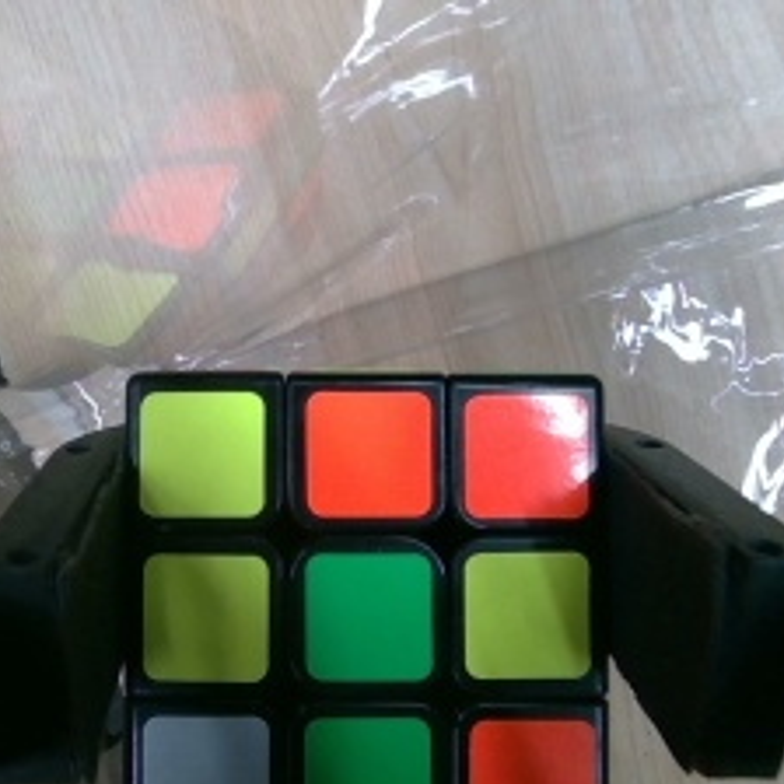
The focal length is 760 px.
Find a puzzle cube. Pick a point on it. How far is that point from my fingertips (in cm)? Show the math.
Where the fingertips would meet: at (349, 464), depth ≈ 11.2 cm
Puzzle cube: at (365, 607), depth ≈ 8.7 cm
Ahead = object depth - fingertip depth = 8.7 - 11.2 = -2.5 cm
Right of the fingertips ≈ 0.0 cm
Down from the fingertips ≈ 1.5 cm
Total distance = √(ahead² + right² + down²) = √((-2.5)² + 0.0² + 1.5²) = 2.9 cm
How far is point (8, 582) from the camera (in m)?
0.067
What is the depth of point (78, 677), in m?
0.071
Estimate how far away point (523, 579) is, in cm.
8.8
